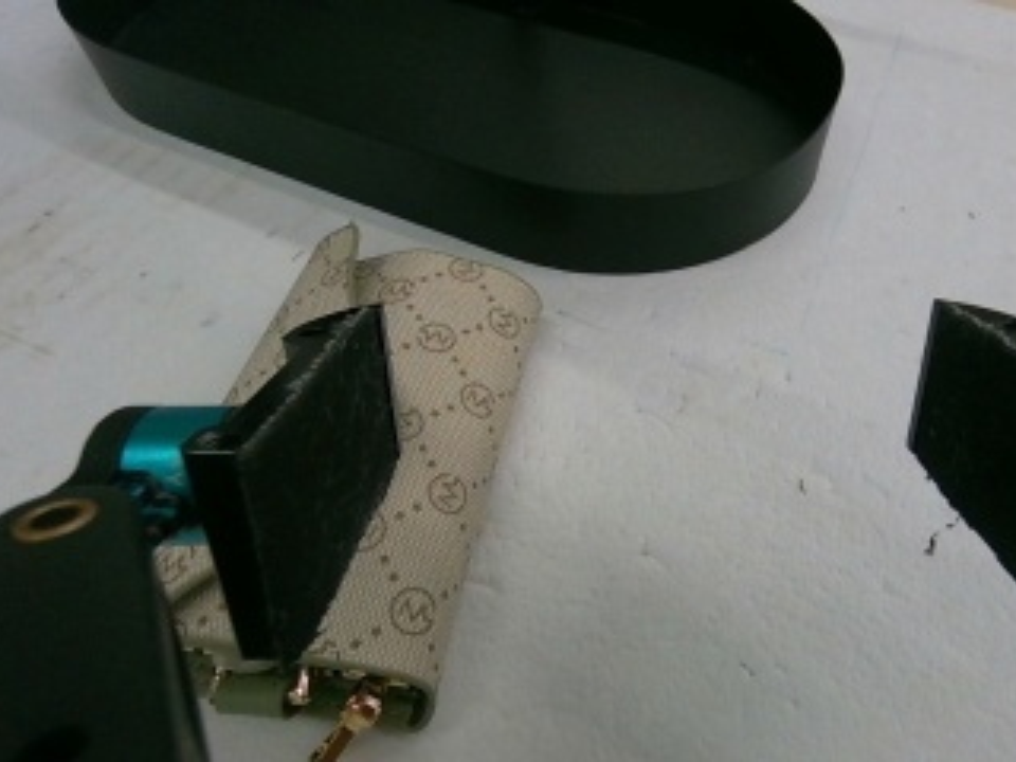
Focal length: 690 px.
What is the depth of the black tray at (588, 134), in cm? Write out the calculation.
True size ≈ 21.8 cm
Edge pixels: (179, 136), (823, 136)
Apparent size = 823 - 179 = 644 px
Distance = focal length · true size / apparent size = 690 · 21.8 / 644 = 23.4 cm
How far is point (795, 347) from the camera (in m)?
0.193
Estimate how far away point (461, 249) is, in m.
0.214
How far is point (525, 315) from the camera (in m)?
0.177
